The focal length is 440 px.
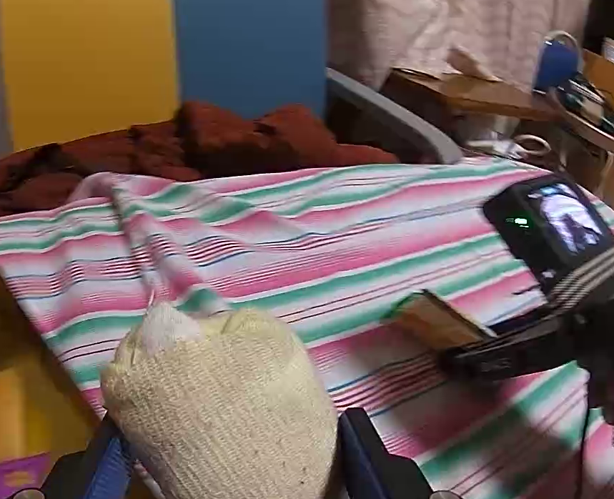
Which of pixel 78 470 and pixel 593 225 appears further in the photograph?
pixel 593 225

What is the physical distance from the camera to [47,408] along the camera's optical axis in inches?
9.10

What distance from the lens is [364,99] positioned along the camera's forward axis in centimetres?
93.5

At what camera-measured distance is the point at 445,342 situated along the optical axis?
0.325 m

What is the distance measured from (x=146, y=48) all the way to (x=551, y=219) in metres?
0.870

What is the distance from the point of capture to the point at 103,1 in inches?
29.66

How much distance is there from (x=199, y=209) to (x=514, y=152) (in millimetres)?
1005

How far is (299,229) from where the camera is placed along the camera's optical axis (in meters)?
0.435

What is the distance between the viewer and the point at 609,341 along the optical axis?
19.0 cm

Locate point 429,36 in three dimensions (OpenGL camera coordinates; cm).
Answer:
(35.5, 58.9, -109.1)

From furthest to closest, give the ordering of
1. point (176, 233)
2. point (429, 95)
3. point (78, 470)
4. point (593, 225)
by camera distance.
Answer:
point (429, 95) > point (176, 233) > point (593, 225) > point (78, 470)

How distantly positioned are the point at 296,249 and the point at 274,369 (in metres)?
0.312

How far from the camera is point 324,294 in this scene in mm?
368

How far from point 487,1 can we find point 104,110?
49.55 inches

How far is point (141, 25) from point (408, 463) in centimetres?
96.4

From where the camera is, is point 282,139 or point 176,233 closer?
point 176,233

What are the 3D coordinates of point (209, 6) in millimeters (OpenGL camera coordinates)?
(-192, 546, -858)

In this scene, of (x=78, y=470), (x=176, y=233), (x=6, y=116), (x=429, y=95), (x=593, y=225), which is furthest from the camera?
(x=429, y=95)

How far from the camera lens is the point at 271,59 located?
0.967 m

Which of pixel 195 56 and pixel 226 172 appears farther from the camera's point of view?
pixel 195 56

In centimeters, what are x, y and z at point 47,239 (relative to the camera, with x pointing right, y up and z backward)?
(-25.2, 1.5, -37.9)

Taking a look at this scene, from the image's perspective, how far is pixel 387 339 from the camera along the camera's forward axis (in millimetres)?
335

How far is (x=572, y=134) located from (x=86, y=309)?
195.1 cm
